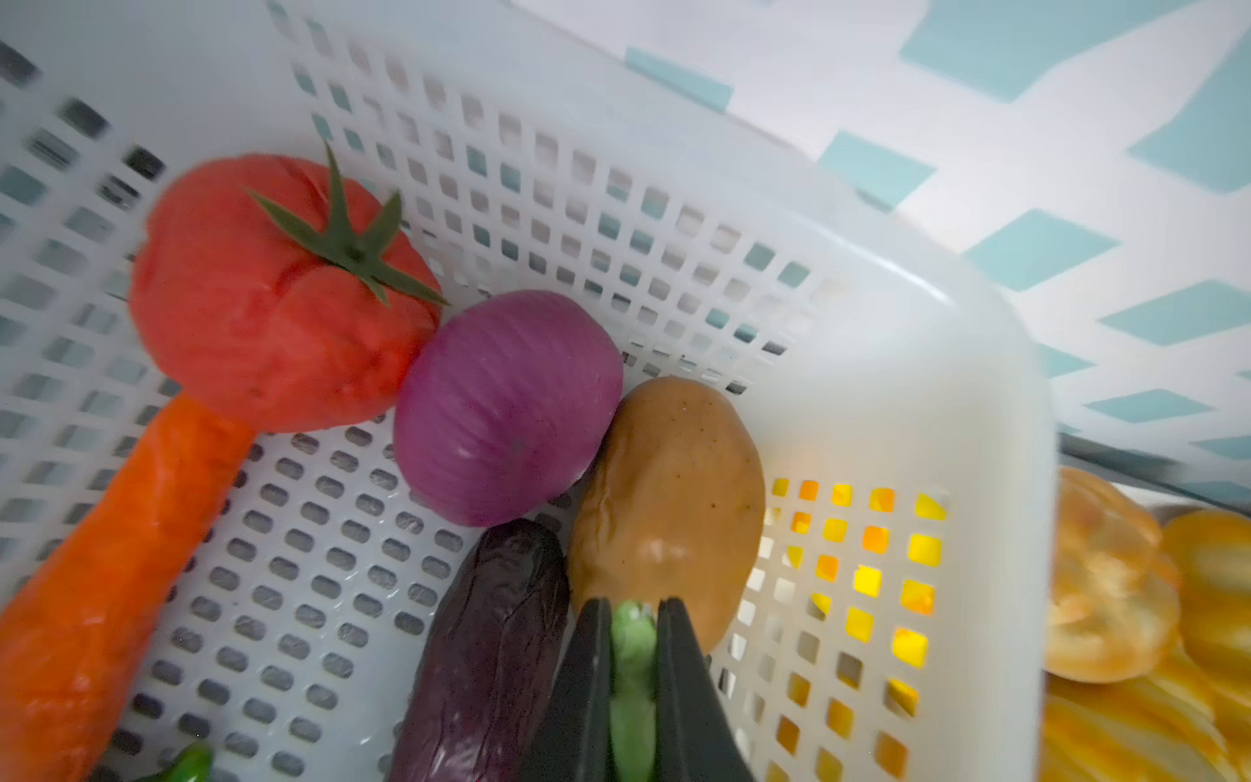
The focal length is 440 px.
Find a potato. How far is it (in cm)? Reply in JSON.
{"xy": [671, 517], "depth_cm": 12.6}
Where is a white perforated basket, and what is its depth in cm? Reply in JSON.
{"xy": [575, 183], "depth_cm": 12.3}
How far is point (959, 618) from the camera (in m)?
0.092
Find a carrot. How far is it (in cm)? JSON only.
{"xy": [163, 490], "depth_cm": 13.1}
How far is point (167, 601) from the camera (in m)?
0.146
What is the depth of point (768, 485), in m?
0.160
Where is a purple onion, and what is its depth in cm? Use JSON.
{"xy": [510, 392], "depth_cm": 11.4}
